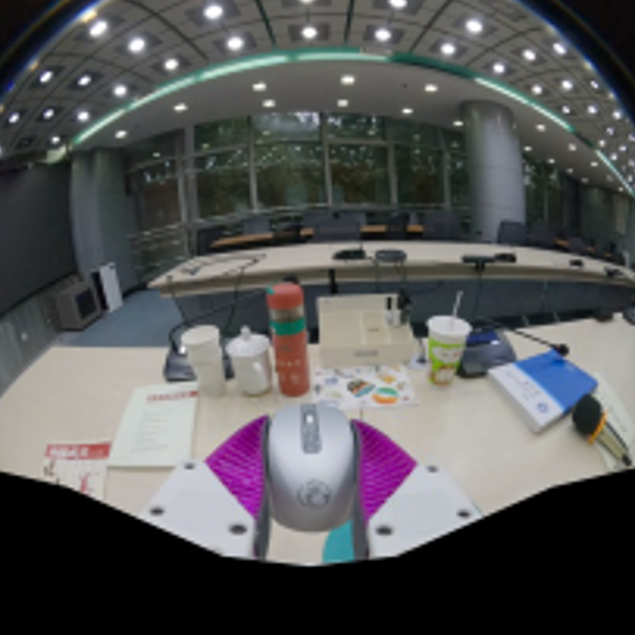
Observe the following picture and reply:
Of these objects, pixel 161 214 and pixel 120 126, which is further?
pixel 161 214

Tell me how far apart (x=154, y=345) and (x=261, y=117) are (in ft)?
14.43

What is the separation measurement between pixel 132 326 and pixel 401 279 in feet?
10.16

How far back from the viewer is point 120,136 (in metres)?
2.93

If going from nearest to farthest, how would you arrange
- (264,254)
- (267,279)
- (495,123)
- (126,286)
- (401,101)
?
1. (267,279)
2. (264,254)
3. (495,123)
4. (401,101)
5. (126,286)

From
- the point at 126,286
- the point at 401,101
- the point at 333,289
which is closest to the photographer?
the point at 333,289

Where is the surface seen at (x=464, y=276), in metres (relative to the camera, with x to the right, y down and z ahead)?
(0.996, -0.275, 1.650)

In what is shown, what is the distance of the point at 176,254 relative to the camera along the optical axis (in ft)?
15.66

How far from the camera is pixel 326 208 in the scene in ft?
16.24

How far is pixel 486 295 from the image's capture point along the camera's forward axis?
2.32 m

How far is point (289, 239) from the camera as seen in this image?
277.0 centimetres

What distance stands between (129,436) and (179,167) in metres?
5.29

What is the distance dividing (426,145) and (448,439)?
19.788ft

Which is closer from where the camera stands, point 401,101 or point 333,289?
point 333,289

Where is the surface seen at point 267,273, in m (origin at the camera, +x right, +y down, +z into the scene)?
(-0.305, -0.269, 1.646)

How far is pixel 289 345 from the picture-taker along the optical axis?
1.648 ft

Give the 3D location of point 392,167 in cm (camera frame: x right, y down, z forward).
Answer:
(152.5, -300.9, 476.0)

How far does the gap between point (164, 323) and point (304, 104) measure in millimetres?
4153

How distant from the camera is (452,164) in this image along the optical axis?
4.74 meters

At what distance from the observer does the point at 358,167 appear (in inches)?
185.92

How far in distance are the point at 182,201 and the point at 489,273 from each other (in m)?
4.97

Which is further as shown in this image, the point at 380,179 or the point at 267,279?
the point at 380,179

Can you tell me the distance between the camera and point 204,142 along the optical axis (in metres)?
4.03
